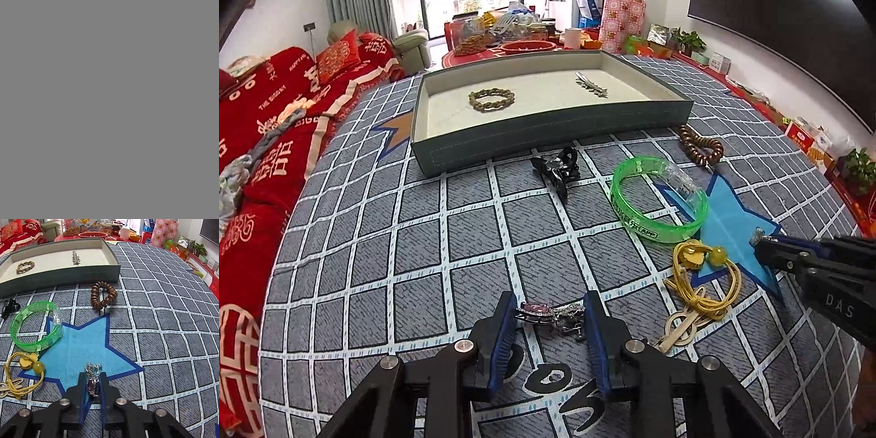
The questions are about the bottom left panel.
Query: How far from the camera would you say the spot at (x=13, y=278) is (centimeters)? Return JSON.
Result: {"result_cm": 23.1}
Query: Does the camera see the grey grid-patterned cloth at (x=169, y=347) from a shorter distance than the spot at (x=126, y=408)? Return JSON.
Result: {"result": false}
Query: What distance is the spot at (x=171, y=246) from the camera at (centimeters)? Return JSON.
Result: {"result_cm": 180.7}
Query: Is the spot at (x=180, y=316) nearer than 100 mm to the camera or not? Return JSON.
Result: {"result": false}
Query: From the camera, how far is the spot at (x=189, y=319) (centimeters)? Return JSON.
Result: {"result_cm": 19.8}
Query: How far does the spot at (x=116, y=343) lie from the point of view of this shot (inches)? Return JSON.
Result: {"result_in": 6.0}
